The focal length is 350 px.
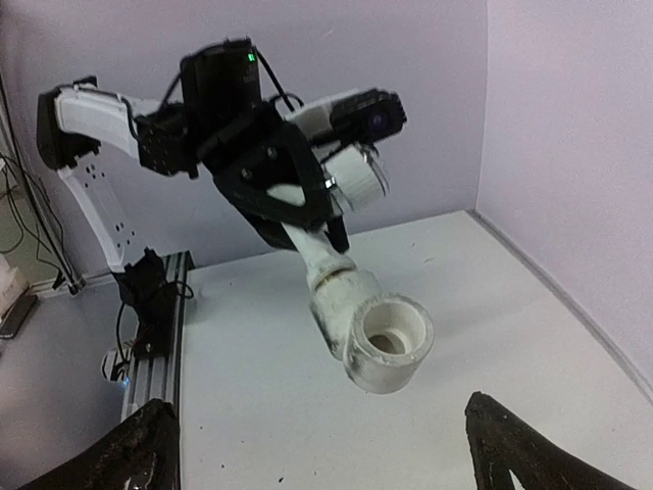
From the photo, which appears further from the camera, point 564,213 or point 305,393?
point 564,213

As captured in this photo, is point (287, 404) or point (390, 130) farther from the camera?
point (287, 404)

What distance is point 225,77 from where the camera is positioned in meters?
0.263

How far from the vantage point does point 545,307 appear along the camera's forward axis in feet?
1.844

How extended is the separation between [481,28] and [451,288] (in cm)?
59.7

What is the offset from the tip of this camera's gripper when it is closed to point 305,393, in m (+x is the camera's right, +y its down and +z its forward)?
(-0.022, 0.169, 0.399)

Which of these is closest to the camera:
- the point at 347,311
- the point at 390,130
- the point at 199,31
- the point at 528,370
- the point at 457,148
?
the point at 347,311

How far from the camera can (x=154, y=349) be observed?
562 mm

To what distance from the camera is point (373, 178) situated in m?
0.202

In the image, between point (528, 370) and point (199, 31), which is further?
point (199, 31)

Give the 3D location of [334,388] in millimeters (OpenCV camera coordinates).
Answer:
(23, 213, 496)

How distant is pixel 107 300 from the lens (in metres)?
0.699

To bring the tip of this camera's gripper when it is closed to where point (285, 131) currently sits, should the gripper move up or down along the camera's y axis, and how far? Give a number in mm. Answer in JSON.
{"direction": "up", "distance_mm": 126}

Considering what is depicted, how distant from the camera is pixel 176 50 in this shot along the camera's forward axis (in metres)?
0.550

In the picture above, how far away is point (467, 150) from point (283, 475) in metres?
0.796

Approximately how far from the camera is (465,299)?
2.010 feet

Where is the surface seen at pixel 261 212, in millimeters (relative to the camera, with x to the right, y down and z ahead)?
(-35, -20, 210)

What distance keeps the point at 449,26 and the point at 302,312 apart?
2.248ft

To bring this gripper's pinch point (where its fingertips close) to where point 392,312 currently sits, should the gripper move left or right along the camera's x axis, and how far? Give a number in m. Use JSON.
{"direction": "right", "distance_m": 0.028}

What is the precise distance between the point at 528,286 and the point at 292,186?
600 mm

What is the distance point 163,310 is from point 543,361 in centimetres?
67.5

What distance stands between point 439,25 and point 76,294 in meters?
1.056

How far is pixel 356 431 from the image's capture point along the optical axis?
1.415ft

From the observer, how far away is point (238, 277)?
0.744m

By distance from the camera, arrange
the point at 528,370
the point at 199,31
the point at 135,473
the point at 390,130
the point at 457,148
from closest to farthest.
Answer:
1. the point at 135,473
2. the point at 390,130
3. the point at 528,370
4. the point at 199,31
5. the point at 457,148

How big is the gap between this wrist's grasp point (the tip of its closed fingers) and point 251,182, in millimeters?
161

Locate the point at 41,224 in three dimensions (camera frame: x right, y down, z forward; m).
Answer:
(-0.633, -0.049, 0.629)
